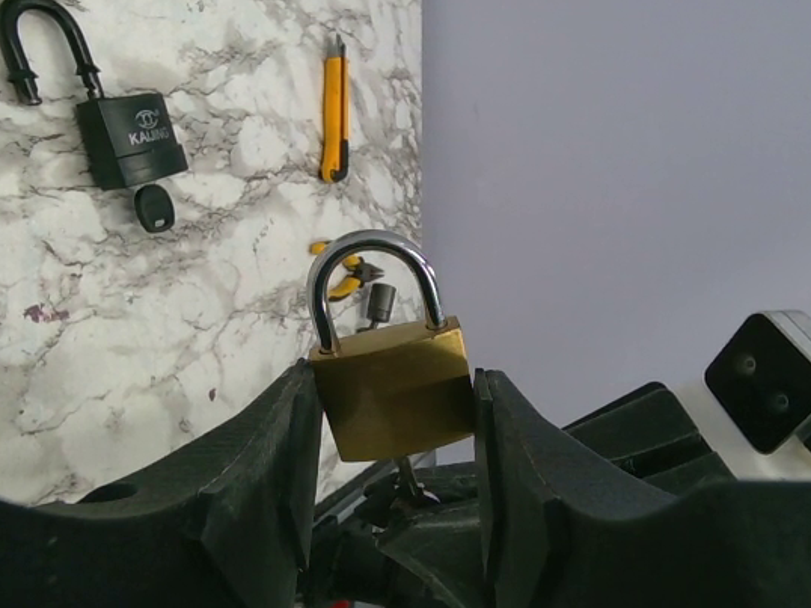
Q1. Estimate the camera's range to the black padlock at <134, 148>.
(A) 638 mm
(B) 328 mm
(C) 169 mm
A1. B

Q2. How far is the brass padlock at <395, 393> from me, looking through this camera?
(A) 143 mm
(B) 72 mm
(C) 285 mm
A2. A

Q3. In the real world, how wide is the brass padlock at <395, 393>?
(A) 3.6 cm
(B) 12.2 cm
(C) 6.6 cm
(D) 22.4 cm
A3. A

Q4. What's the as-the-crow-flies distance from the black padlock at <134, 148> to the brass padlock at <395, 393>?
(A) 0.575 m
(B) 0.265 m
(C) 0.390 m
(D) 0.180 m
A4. B

